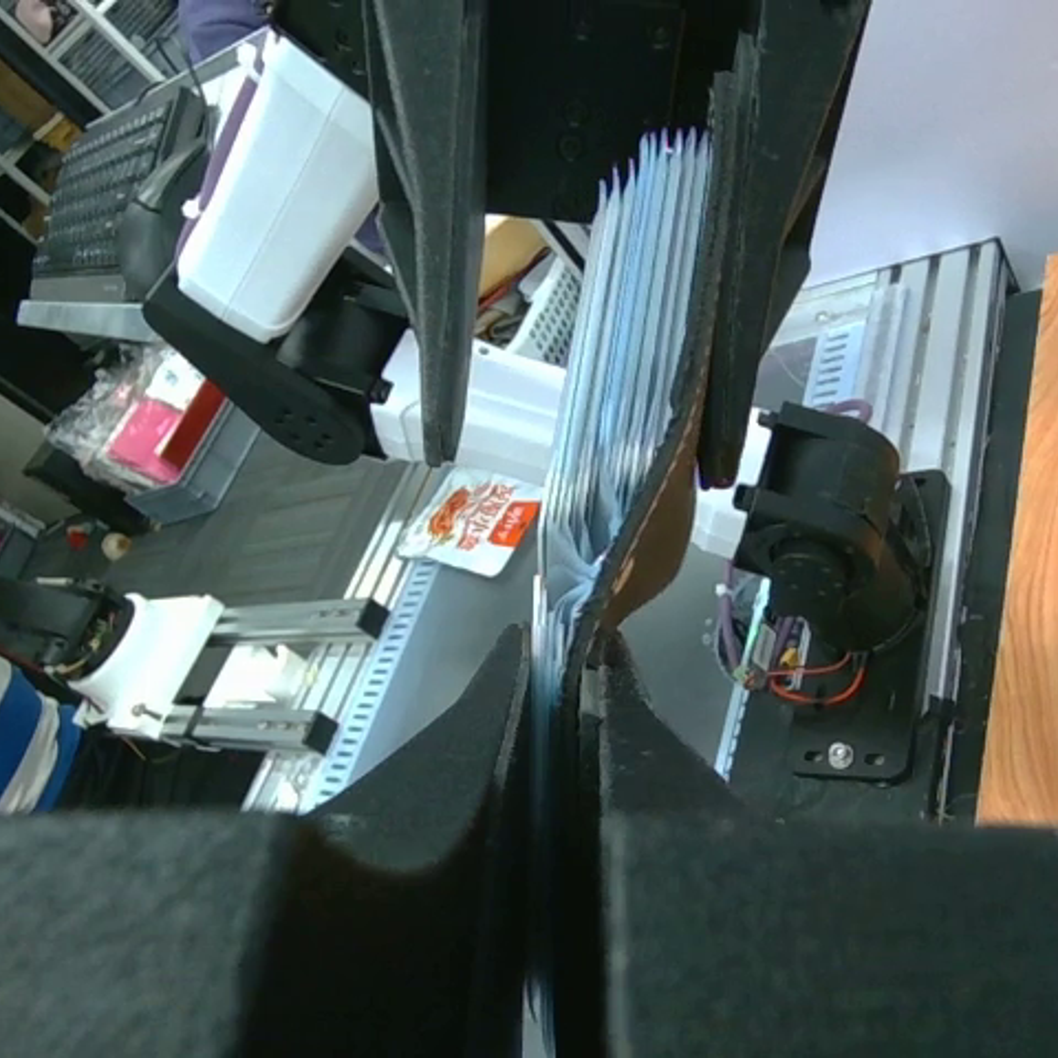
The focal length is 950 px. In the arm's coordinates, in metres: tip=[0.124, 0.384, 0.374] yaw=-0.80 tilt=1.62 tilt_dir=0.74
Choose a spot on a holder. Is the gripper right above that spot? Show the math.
Holder: at (675, 419)
Spot straight below the gripper: below the image
Offset right in the image ≈ 0.031 m
Offset up in the image ≈ 0.013 m
Image right, in the arm's axes = (cos(yaw), sin(yaw)) = (cos(-0.80), sin(-0.80)) = (0.697, -0.717)
Image up, in the arm's axes = (-sin(yaw), cos(yaw)) = (0.717, 0.697)
Move = offset right * image right + offset up * image up = 0.031 * (0.697, -0.717) + 0.013 * (0.717, 0.697) = (0.031, -0.013) m
Target = tip + move = (0.124, 0.384) + (0.031, -0.013) = (0.155, 0.371) m
Length of the move = sqrt(0.031^2 + (-0.013)^2) = 0.034 m
Lined up (within 0.02 m)? 0.034 >= 0.02, so no
